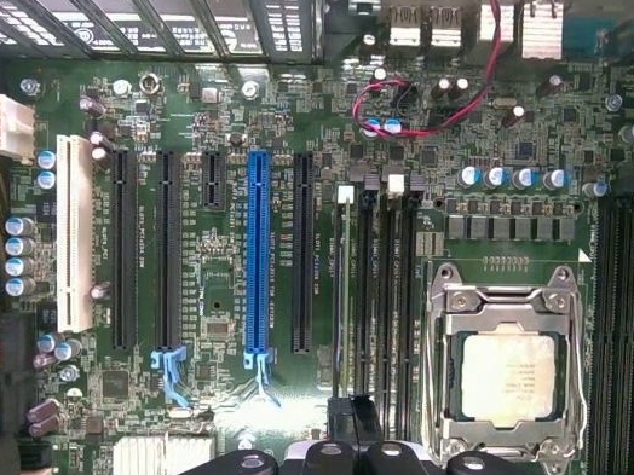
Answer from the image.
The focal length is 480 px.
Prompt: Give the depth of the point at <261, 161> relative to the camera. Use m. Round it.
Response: 0.21m

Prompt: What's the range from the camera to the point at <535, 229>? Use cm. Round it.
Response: 22cm

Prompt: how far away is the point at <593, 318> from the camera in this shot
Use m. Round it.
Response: 0.22m

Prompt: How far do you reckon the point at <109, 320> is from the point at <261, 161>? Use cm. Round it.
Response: 10cm

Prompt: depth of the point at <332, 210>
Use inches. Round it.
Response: 9in

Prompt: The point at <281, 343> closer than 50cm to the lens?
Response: yes

